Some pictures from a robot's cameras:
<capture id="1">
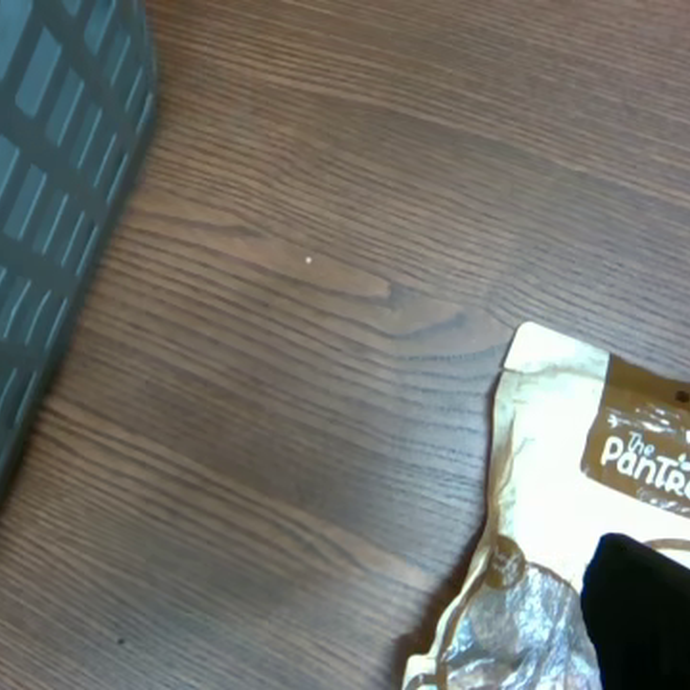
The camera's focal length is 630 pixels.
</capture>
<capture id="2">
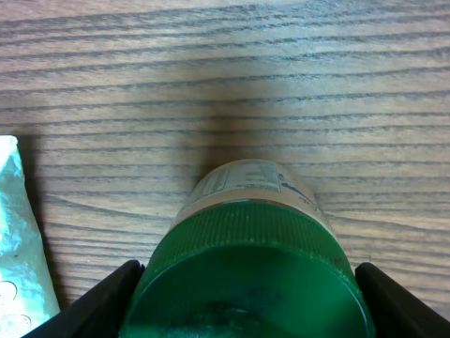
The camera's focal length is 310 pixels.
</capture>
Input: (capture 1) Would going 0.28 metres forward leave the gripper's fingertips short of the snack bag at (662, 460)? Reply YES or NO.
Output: NO.
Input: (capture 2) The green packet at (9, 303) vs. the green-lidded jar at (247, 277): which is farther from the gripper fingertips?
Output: green packet
